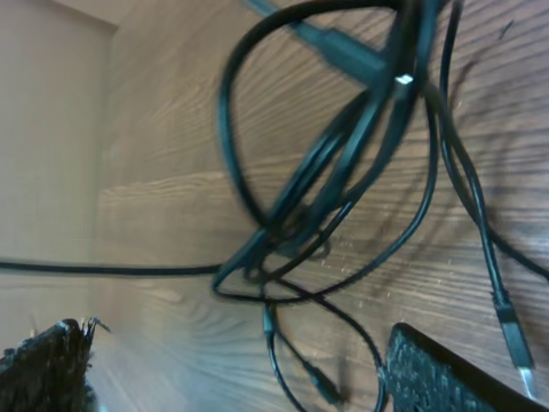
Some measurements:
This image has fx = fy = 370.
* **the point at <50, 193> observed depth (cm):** 77.0
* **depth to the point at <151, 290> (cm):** 55.7
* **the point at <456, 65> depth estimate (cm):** 23.7
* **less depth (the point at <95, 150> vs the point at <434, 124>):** point at <434, 124>
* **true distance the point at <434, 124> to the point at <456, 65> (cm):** 3.7
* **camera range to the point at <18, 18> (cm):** 72.8
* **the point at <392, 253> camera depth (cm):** 26.0
